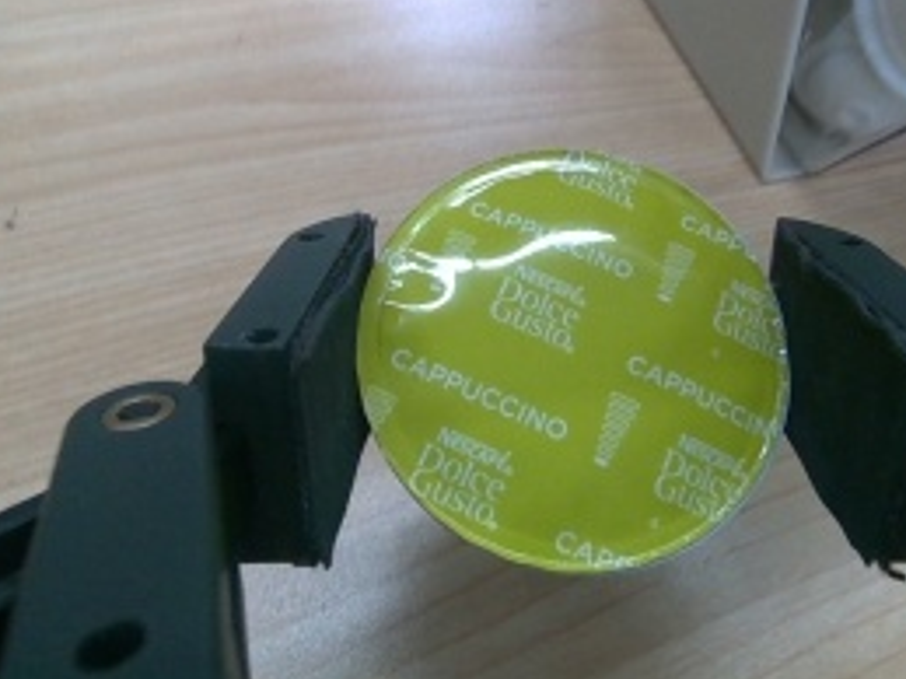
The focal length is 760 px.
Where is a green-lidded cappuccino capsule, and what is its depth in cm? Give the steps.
Pixel: (571, 351)
Edge pixels: (369, 294), (777, 430)
Apparent size = √((777 − 369)² + (430 − 294)²) = 430 px
True size ≈ 4.8 cm
Depth = focal length × true size / apparent size = 760 × 4.8 / 430 = 8.5 cm
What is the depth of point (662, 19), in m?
0.227
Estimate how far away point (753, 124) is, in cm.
19.3
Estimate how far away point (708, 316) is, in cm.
8.6
